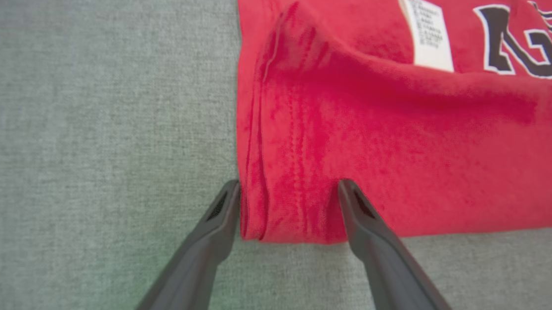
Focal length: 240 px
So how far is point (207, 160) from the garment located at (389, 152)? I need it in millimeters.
roughly 82 millimeters
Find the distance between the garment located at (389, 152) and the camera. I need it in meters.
roughly 0.112 meters
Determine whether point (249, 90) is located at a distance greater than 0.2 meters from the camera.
no
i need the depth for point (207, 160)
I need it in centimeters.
roughly 10.1 centimeters
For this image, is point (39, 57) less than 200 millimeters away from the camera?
yes
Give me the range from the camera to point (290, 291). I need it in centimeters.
roughly 9.6 centimeters
